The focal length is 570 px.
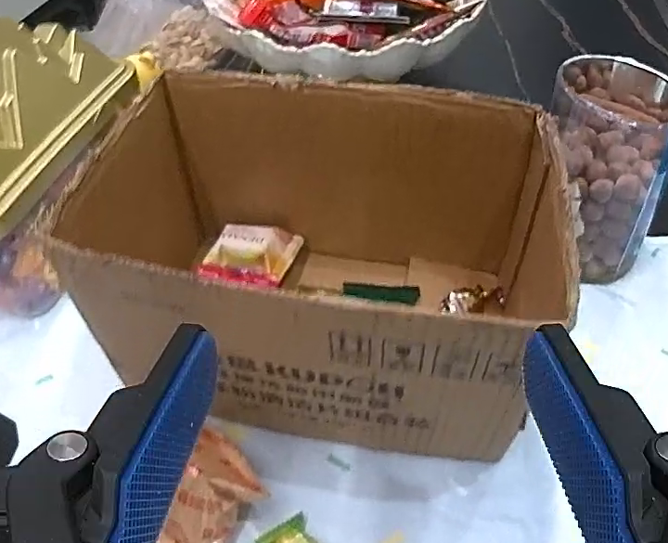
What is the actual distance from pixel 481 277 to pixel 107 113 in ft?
1.003

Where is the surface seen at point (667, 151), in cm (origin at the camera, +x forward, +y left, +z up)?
(31.2, -21.0, 6.9)

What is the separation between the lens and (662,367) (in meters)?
0.343

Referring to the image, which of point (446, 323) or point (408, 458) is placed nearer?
point (446, 323)

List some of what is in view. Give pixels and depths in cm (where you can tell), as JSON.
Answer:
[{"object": "pink-and-yellow snack pack", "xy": [249, 256], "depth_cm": 37.7}, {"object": "gold-wrapped sweet", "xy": [471, 301]}, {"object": "dark green stick", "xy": [381, 293]}, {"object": "open cardboard box", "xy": [363, 366], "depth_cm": 24.5}]

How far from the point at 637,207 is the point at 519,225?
9.1 cm

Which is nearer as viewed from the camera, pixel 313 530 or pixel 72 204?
pixel 72 204

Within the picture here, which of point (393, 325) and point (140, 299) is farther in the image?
point (140, 299)

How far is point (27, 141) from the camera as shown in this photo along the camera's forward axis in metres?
0.350

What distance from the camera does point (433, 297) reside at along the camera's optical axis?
1.253ft

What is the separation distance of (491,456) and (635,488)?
9.78 inches

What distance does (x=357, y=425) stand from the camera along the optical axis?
29.9 centimetres

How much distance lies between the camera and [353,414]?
289 mm

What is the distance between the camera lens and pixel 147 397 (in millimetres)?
98

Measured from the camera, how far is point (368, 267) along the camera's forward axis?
1.336ft

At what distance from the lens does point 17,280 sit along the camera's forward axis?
0.371m

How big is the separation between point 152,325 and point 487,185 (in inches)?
8.22

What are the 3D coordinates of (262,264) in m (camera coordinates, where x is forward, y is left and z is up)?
(0.376, 0.047, 0.004)
